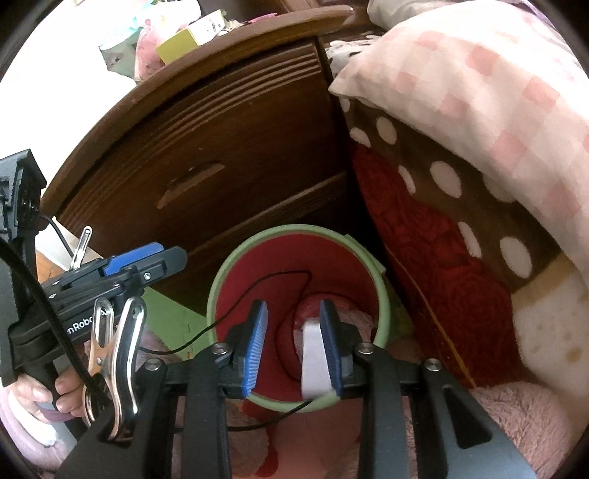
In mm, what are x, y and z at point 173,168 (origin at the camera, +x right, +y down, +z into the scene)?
(-135, -86, 216)

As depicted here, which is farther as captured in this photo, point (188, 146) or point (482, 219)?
point (188, 146)

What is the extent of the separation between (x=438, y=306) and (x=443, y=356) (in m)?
0.096

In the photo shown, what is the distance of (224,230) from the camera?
31.7cm

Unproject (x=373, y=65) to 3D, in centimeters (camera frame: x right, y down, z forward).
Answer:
(5.1, -11.6, 10.5)

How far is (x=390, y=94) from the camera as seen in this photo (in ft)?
0.346

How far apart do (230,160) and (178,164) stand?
6.1 centimetres

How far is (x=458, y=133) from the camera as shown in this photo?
7.8 centimetres

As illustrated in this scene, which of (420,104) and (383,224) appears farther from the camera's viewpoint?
(383,224)

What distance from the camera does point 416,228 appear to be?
0.218m

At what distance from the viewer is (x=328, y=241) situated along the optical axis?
32.0cm

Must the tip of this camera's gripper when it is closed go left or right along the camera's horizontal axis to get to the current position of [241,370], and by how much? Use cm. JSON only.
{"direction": "left", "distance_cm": 2.0}

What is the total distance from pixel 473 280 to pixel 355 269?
0.186 meters

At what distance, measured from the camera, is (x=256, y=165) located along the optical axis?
10.12 inches

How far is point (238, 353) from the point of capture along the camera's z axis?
0.244 feet

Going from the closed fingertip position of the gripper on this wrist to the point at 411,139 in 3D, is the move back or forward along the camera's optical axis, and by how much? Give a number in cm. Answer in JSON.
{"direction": "forward", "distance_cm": 2.2}

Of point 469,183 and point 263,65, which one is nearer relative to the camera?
point 469,183

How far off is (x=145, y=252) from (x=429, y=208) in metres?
0.255

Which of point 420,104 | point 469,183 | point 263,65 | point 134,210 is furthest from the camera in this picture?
point 134,210

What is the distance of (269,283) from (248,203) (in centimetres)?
15.0

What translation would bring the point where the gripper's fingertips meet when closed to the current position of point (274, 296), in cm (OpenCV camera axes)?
(-3.7, 5.3, 27.1)

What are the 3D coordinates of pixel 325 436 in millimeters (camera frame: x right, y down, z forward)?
(55, 341, 297)

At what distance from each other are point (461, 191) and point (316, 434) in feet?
1.402

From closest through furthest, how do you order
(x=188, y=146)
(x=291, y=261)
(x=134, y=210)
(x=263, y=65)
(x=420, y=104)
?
(x=420, y=104), (x=263, y=65), (x=188, y=146), (x=134, y=210), (x=291, y=261)

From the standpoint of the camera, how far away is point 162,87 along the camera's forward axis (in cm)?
12.3

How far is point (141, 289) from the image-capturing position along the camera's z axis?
119mm

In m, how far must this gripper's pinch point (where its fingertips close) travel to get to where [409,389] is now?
0.080
